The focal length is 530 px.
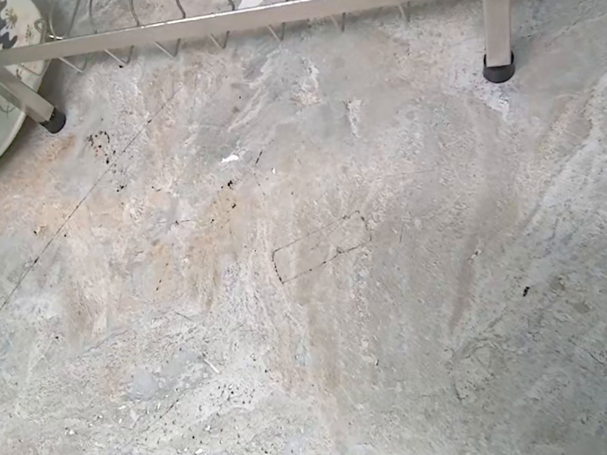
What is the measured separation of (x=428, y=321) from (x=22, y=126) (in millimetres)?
330

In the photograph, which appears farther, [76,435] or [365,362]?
[76,435]

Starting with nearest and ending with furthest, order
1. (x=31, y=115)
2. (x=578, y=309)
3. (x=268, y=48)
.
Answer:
(x=578, y=309) < (x=268, y=48) < (x=31, y=115)

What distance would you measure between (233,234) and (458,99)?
144 mm

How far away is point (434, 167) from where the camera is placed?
11.24 inches

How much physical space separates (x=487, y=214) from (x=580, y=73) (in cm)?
8.6

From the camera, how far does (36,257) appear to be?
0.35 meters

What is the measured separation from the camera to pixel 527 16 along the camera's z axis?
0.30m

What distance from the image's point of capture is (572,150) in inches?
10.44

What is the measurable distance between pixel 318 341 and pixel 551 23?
203 millimetres

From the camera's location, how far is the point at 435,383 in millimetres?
252

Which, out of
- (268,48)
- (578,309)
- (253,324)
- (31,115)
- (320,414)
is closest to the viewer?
(578,309)

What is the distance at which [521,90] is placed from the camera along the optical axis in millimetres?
284

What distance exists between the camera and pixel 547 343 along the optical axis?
243 millimetres

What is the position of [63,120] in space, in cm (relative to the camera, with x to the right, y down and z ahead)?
(-17.7, -7.5, 38.8)

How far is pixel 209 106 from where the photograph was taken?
34.9cm

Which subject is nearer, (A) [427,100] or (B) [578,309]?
(B) [578,309]

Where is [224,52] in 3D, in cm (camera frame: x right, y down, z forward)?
(-5.4, -11.3, 36.0)

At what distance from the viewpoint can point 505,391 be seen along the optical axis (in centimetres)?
24.2

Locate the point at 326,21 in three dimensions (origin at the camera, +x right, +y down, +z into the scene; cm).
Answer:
(1.5, -12.5, 34.0)

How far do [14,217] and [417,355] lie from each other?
290mm
